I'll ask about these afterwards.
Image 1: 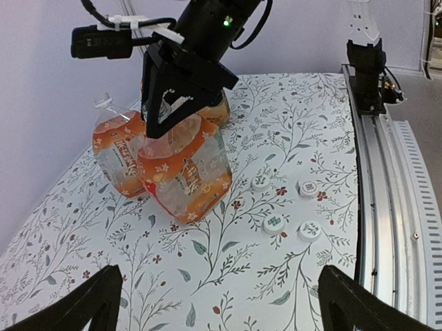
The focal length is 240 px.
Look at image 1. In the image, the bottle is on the left.
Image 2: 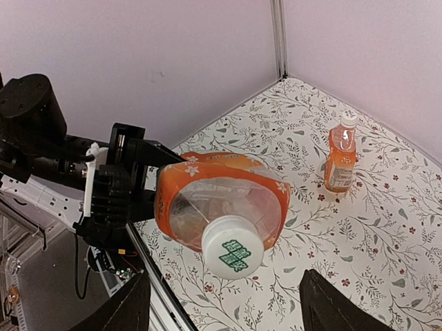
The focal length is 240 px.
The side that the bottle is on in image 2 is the right.
